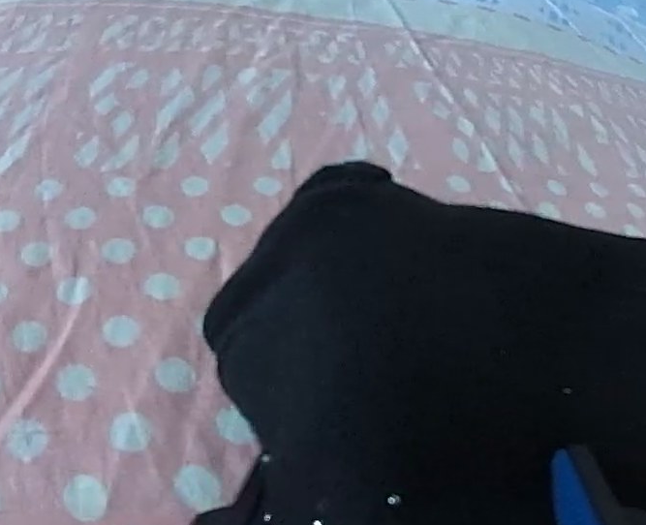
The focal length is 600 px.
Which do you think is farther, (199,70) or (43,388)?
(199,70)

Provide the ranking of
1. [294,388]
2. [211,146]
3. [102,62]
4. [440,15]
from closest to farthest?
[294,388] < [211,146] < [102,62] < [440,15]

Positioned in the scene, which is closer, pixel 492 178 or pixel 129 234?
pixel 129 234

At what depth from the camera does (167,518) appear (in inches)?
4.37

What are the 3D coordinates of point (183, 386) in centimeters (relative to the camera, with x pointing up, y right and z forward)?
(-2.9, -3.4, 13.7)

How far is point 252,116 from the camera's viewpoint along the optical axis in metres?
0.230

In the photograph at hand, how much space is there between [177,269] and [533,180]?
15.5cm

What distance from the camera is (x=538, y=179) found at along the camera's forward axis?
24.2 cm

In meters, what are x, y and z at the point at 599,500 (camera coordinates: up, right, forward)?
(-0.040, 0.045, 0.085)

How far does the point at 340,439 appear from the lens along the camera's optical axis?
105 mm

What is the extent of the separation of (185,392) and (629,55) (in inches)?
19.16

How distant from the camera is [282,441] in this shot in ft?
0.356

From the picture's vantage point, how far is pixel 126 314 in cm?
14.9

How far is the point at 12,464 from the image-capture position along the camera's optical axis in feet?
0.366

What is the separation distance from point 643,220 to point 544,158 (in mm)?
54

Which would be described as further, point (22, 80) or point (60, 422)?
point (22, 80)

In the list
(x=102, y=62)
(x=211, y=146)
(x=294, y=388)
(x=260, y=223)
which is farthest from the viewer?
(x=102, y=62)

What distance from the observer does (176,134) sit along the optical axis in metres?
0.212

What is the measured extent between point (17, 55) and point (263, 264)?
0.614ft

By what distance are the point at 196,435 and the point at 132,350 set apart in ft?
0.094

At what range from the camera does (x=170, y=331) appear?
0.486 ft

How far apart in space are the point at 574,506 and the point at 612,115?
11.83 inches

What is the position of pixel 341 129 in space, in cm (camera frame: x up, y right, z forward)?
(5.4, 0.7, 23.8)
